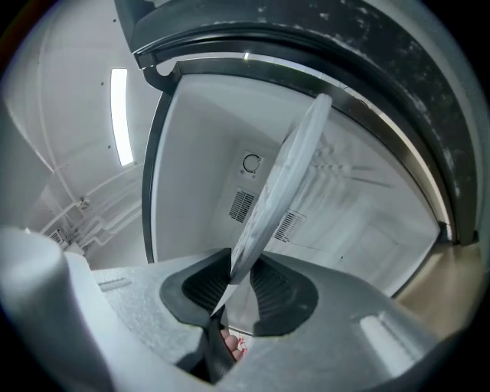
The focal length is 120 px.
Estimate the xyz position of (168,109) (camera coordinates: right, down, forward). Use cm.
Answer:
(-7.6, -8.6, 8.8)

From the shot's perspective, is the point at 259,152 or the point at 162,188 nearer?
the point at 162,188

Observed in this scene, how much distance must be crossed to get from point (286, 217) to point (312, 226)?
0.273 ft

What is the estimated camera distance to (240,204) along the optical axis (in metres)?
0.322

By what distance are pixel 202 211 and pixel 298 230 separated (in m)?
0.267

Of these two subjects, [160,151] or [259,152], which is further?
[259,152]

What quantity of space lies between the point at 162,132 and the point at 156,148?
0.018 metres

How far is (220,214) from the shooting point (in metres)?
0.344

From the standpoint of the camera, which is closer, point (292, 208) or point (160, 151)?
point (160, 151)

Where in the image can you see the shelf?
(288,175)

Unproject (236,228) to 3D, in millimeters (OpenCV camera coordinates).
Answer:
(-23, 103, 343)

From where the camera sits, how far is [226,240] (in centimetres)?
36.0

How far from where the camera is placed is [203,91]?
0.283 ft

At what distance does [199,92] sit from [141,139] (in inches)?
111.04

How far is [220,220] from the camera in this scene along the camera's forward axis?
347 mm

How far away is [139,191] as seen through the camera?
6.459ft

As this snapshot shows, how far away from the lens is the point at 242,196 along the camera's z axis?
31.5 cm

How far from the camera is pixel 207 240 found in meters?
0.372
